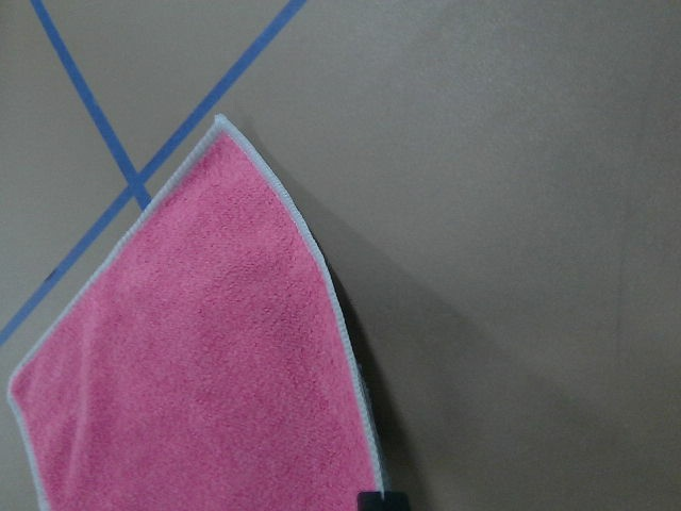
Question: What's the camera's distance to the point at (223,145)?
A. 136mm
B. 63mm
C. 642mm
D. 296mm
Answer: D

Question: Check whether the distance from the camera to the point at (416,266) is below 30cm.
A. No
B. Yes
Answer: B

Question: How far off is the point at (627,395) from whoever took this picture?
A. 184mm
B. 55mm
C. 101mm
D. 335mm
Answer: A

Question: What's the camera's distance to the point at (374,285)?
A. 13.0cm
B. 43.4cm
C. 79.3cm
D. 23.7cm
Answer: D

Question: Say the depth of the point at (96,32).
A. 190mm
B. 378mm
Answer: B

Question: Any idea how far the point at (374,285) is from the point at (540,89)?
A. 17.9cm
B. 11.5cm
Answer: B

